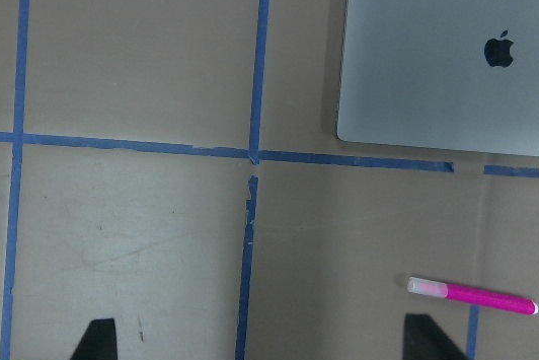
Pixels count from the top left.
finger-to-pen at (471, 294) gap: 41 cm
